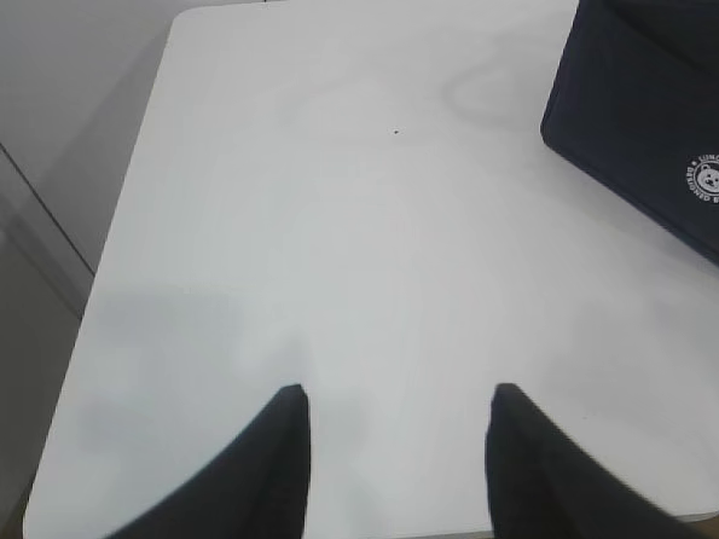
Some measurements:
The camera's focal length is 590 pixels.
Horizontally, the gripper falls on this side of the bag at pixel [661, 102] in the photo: left
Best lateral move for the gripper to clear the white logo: left.
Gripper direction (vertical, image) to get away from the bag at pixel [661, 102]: down.
